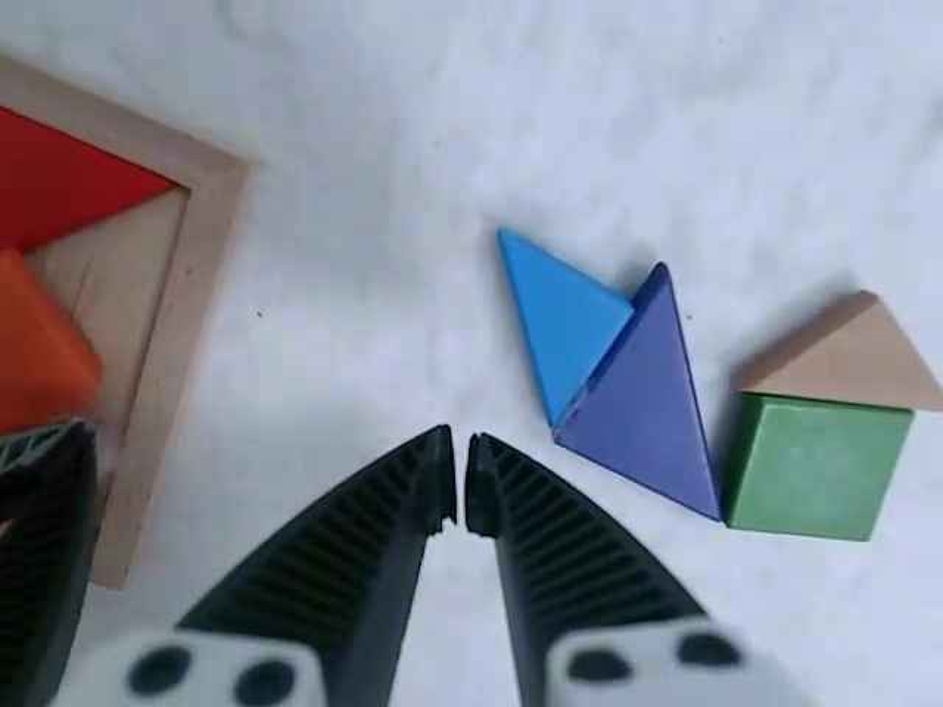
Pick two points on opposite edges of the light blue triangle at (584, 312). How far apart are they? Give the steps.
True size: about 2.3 cm
Edges: (523, 329), (628, 300)
Size in pixels = sqrt((628 - 523)^2 + (329 - 300)^2) = 109 px
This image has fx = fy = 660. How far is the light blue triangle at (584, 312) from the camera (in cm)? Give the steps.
Distance from the camera = focal length * true size / size in pixels = 660 * 2.3 / 109 = 13.9 cm
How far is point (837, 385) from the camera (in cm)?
14.6
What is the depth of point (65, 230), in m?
0.143
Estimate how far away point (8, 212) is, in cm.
14.2
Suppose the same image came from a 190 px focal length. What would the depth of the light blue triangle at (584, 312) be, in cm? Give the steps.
Distance from the camera = focal length * true size / size in pixels = 190 * 2.3 / 109 = 4.0 cm
